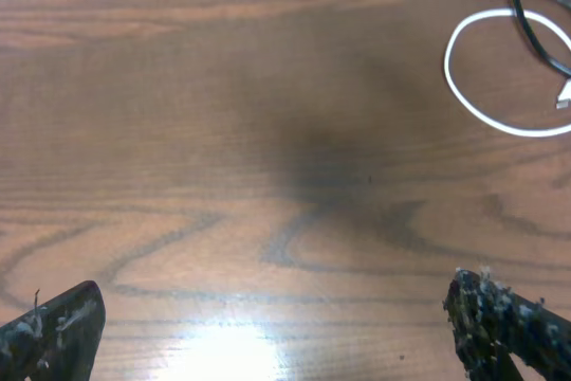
Q1. Tell me the sideways distance I'd have to cover to line up with the small plug at [568, 95].
A) 24.0 cm to the left
B) 24.0 cm to the right
A1. B) 24.0 cm to the right

Q2. would 10 cm of forward travel leave the gripper short of the small plug at [568, 95]
A) Yes
B) No
A2. A) Yes

